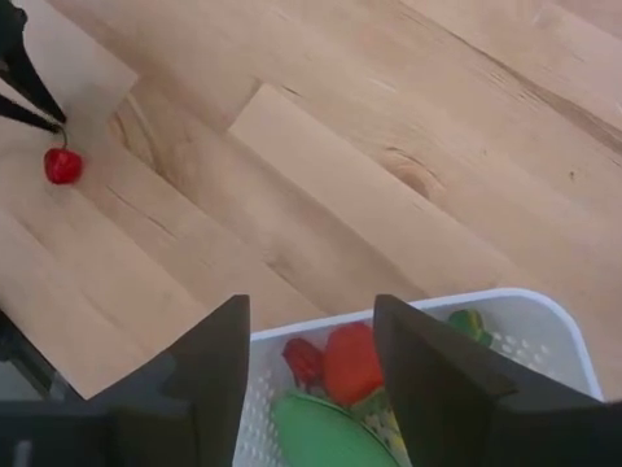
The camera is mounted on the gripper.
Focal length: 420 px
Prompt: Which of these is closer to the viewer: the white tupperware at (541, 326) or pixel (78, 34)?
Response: white tupperware at (541, 326)

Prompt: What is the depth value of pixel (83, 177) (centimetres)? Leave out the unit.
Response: 28.7

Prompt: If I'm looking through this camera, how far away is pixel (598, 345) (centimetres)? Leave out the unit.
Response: 24.2

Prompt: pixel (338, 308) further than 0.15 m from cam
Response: yes

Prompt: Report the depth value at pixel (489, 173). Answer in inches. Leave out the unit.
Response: 10.2

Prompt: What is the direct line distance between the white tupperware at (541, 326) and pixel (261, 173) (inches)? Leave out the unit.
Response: 7.0

